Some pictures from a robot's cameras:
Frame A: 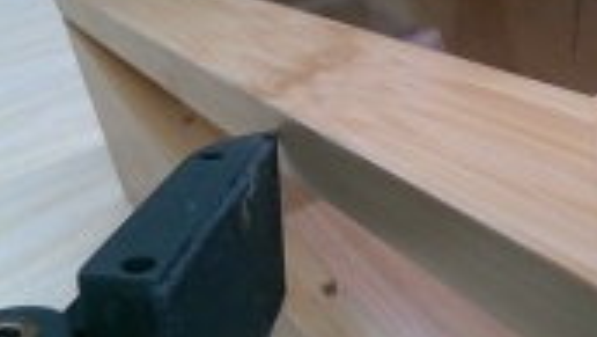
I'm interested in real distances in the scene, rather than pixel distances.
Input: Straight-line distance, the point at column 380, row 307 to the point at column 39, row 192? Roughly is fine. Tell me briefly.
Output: ~145 mm
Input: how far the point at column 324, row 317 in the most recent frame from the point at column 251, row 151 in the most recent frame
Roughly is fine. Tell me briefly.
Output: Best guess: 54 mm.
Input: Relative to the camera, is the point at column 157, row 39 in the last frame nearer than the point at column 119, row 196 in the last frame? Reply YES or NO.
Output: YES.
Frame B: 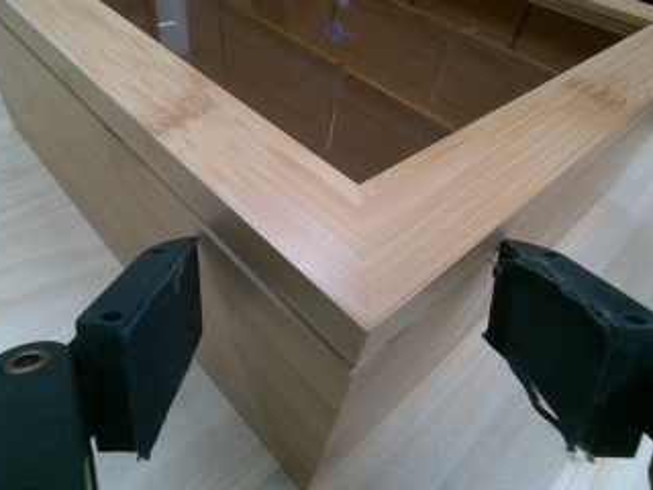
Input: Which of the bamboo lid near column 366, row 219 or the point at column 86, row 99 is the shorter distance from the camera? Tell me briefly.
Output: Closer: the bamboo lid near column 366, row 219
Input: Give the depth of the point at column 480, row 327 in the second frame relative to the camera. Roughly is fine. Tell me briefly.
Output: Estimated at 178 mm.
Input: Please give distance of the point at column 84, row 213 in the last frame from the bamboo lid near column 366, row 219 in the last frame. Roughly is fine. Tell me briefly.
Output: approx 157 mm
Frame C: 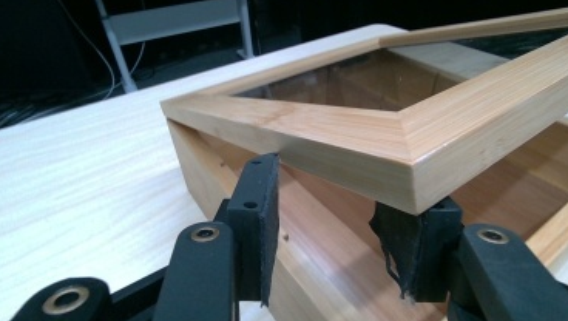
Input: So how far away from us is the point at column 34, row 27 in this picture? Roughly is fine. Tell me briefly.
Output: 1591 mm from the camera.
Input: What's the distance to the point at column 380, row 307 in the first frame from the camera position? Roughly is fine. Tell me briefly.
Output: Estimated at 237 mm.
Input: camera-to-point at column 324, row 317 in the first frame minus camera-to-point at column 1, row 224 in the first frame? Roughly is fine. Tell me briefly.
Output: Roughly -162 mm.
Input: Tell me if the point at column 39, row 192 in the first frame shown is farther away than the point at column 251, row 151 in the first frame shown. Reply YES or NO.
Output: YES.
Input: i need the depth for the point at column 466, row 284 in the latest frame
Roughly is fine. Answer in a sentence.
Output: I'd say 66 mm.
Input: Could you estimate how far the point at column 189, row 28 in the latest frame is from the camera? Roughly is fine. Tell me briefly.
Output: Estimated at 1958 mm.
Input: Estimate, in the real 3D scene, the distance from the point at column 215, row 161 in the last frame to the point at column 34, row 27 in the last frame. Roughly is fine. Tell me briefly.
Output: Approximately 1866 mm.
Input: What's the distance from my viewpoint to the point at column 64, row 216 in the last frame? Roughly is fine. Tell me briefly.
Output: Roughly 286 mm.
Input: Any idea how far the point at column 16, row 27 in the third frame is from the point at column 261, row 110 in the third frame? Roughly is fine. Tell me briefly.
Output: 1965 mm
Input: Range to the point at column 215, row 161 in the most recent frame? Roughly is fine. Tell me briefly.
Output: 212 mm.
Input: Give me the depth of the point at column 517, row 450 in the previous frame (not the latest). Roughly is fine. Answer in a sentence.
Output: The camera is 147 mm from the point at column 517, row 450 in the previous frame (not the latest).
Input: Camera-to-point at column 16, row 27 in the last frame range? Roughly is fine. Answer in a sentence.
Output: It's about 1590 mm away.
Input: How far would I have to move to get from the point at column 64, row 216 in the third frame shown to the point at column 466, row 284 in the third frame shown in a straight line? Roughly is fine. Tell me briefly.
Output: Close to 312 mm.
